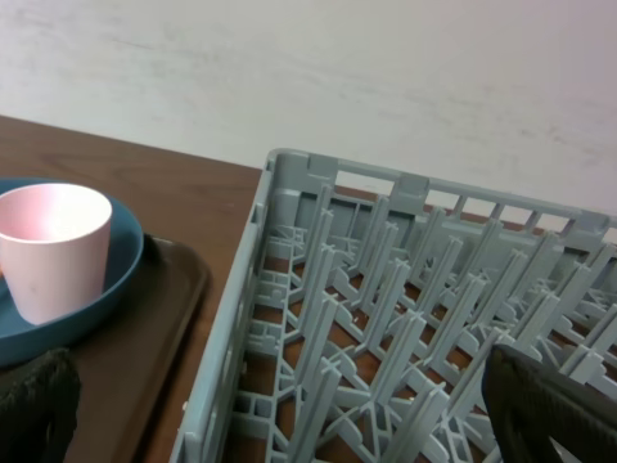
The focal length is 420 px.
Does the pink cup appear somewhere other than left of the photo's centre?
No

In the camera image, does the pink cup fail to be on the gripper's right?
Yes

